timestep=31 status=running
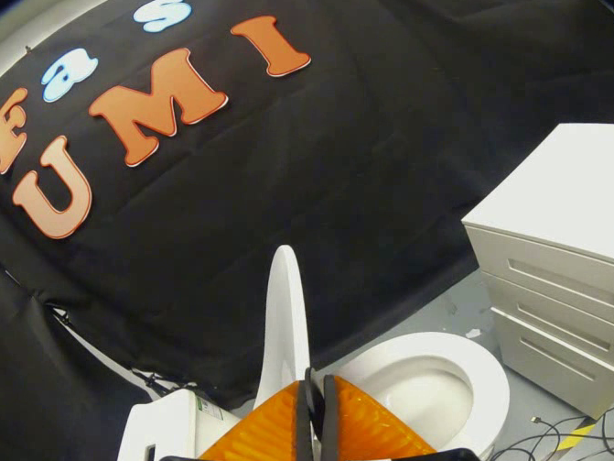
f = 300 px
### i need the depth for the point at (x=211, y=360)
126.8 cm

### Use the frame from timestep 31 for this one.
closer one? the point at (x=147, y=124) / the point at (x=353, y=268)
the point at (x=147, y=124)

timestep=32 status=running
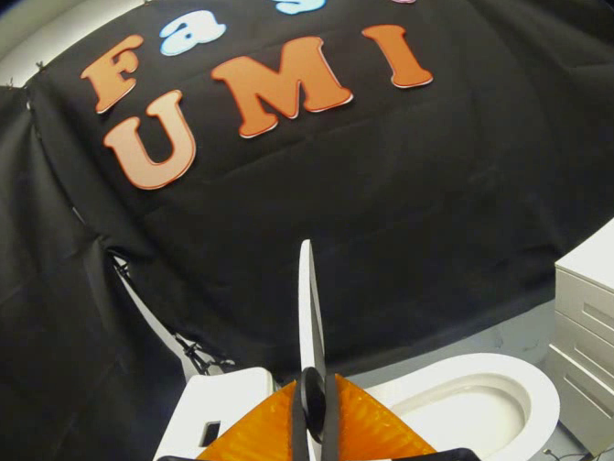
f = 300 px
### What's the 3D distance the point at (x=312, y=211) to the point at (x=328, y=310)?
51.3 cm

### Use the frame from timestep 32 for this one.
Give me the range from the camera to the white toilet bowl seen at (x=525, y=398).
40.7 cm

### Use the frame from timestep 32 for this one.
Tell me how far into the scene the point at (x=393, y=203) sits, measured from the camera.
110.3 cm

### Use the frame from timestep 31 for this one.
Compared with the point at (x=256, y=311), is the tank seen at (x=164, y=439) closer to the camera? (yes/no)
yes

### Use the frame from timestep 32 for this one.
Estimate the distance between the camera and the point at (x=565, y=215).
112.1 cm

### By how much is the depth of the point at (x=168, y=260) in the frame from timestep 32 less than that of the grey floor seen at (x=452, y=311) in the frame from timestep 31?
21.0 cm

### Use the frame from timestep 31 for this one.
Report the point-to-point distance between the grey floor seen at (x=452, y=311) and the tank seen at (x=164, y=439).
145.1 cm

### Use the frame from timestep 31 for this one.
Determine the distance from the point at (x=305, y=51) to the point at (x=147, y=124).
64.5 cm

